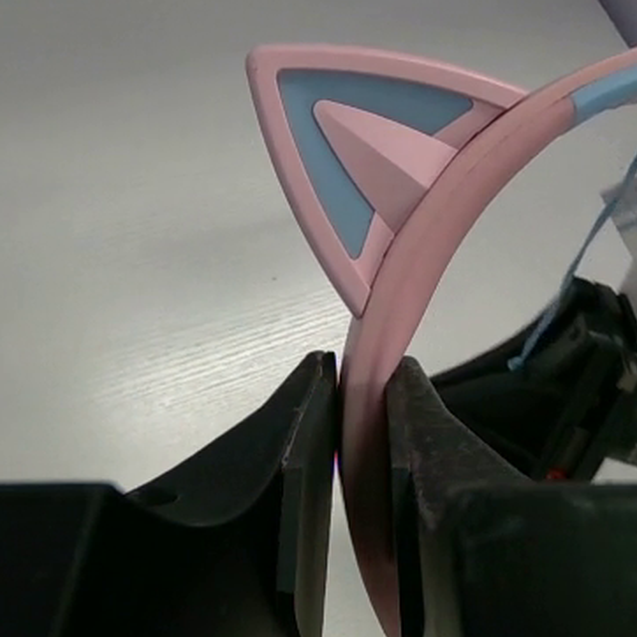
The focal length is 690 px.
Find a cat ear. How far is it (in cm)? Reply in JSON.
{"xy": [368, 159], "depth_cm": 12.4}
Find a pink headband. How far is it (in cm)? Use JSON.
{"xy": [370, 442], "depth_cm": 12.6}
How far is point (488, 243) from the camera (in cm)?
62.6
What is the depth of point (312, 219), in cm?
12.4
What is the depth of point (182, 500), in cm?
7.1
